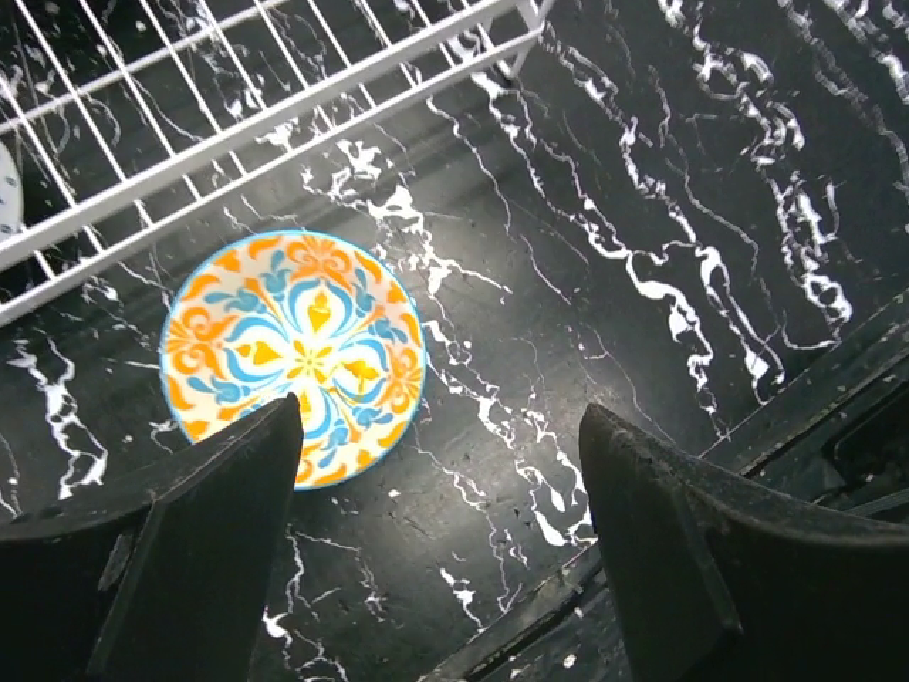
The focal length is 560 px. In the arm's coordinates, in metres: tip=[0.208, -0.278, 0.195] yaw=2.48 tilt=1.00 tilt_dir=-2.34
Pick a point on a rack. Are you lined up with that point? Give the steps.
Rack: at (118, 195)
Going straight down, the gripper lands at: (399, 413)
Gap right in the image ≈ -0.116 m
Gap up in the image ≈ 0.085 m
Image right, in the arm's axes = (cos(yaw), sin(yaw)) = (cos(2.48), sin(2.48)) = (-0.789, 0.614)
Image up, in the arm's axes = (-sin(yaw), cos(yaw)) = (-0.614, -0.789)
Move = gap right × image right + gap up × image up = -0.116 × (-0.789, 0.614) + 0.085 × (-0.614, -0.789) = (0.039, -0.138) m
New position = tip + move = (0.208, -0.278) + (0.039, -0.138) = (0.247, -0.416) m
Length of the move = √(0.039² + (-0.138)²) = 0.143 m
Lined up (within 0.02 m)? 0.143 ≥ 0.02, so no
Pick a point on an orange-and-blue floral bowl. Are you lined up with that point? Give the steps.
Orange-and-blue floral bowl: at (289, 311)
Going straight down, the gripper lands at: (399, 413)
Gap right in the image ≈ -0.057 m
Gap up in the image ≈ 0.054 m
Image right, in the arm's axes = (cos(yaw), sin(yaw)) = (cos(2.48), sin(2.48)) = (-0.789, 0.614)
Image up, in the arm's axes = (-sin(yaw), cos(yaw)) = (-0.614, -0.789)
Move = gap right × image right + gap up × image up = -0.057 × (-0.789, 0.614) + 0.054 × (-0.614, -0.789) = (0.012, -0.078) m
New position = tip + move = (0.208, -0.278) + (0.012, -0.078) = (0.220, -0.356) m
Length of the move = √(0.012² + (-0.078)²) = 0.079 m
Lined up (within 0.02 m)? 0.079 ≥ 0.02, so no
